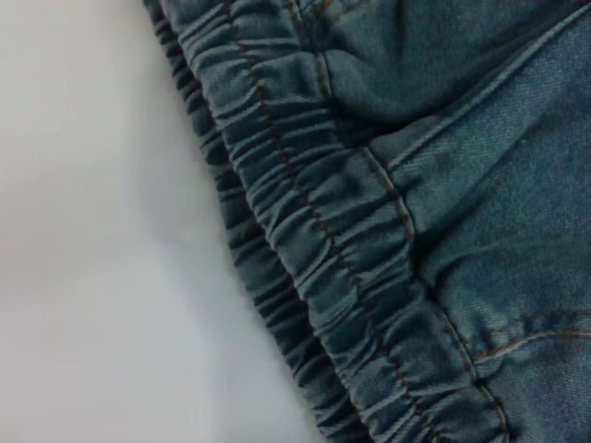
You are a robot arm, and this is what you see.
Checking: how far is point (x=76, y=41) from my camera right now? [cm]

21.1 centimetres

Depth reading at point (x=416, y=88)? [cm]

20.8 centimetres

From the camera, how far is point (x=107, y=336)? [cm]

20.7 centimetres

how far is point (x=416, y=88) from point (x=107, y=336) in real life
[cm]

14.5 centimetres

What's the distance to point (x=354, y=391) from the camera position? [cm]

20.1 centimetres

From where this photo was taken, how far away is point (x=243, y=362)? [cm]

20.7 centimetres

